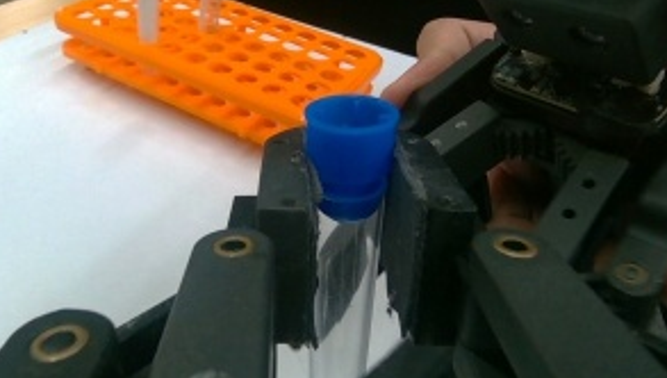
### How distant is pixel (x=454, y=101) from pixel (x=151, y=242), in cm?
Approximately 19.6 cm.

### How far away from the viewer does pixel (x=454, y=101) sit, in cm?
Approximately 15.5 cm.

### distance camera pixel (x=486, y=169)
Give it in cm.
Approximately 15.2 cm.

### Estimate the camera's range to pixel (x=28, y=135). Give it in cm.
Approximately 32.4 cm.

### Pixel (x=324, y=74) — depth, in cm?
Approximately 36.3 cm.

